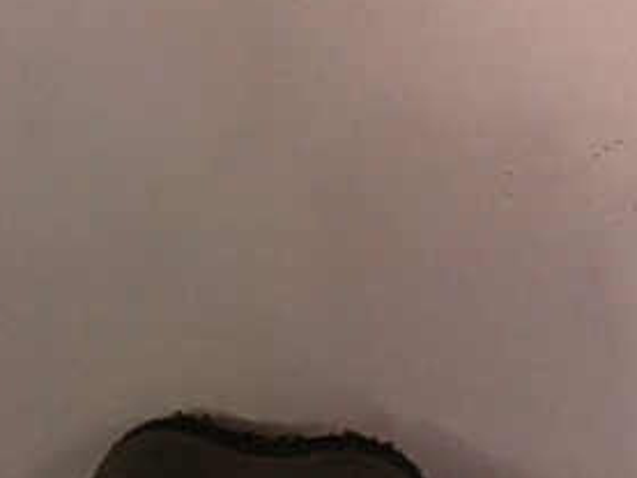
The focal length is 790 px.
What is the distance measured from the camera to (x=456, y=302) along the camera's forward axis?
0.103m

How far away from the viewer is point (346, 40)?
8.8 centimetres

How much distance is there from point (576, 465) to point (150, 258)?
8.2 cm

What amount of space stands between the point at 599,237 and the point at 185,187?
0.063 m

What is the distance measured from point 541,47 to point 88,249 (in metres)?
0.063

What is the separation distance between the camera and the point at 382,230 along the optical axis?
0.096m

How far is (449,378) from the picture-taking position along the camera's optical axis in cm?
10.7

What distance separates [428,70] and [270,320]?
0.036 meters

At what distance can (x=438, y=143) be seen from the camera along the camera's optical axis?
0.096 metres

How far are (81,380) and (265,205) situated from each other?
0.029m

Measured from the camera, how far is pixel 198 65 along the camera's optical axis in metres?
0.081

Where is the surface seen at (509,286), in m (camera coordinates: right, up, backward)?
(0.026, -0.006, -0.107)

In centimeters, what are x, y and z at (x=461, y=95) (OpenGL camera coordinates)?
(1.8, 1.8, -9.6)

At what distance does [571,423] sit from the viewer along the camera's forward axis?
0.120 meters

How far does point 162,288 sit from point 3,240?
0.061 feet

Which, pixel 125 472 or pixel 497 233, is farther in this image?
pixel 497 233

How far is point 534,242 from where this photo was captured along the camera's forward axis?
10.7 centimetres

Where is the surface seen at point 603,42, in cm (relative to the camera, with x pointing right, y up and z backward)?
(4.0, 2.8, -10.3)

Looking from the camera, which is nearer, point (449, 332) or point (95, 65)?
point (95, 65)

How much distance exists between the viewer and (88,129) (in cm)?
7.8

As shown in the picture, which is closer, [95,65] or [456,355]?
[95,65]
